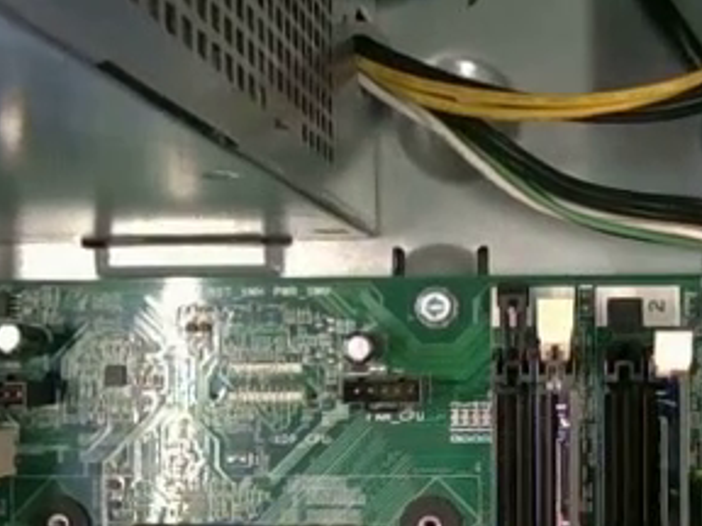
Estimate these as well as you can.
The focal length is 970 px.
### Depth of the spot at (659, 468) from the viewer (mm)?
Approx. 169 millimeters

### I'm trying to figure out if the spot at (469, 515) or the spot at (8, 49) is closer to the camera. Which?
The spot at (8, 49)

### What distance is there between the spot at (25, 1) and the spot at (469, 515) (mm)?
Approx. 140 millimeters

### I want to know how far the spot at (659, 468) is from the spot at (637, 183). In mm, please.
Approx. 58 millimeters

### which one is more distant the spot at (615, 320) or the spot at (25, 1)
The spot at (615, 320)

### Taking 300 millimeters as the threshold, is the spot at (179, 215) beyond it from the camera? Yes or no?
No

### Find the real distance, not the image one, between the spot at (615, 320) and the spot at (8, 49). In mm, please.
Approx. 123 millimeters

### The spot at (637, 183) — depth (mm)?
Approx. 191 millimeters

